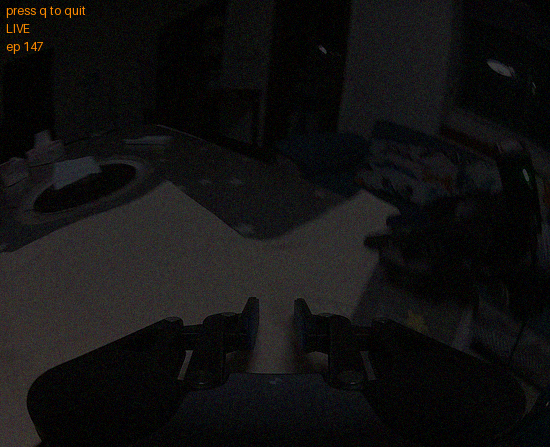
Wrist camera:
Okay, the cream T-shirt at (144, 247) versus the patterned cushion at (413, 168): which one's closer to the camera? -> the cream T-shirt
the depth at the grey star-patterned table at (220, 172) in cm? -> 44.3 cm
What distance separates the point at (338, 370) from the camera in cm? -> 6.3 cm
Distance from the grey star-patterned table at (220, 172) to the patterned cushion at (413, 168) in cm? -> 125.8 cm
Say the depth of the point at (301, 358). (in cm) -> 16.0 cm
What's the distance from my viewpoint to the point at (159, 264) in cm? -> 21.9 cm
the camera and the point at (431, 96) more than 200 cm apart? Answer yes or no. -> no
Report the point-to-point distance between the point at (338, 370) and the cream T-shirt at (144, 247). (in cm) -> 23.3 cm
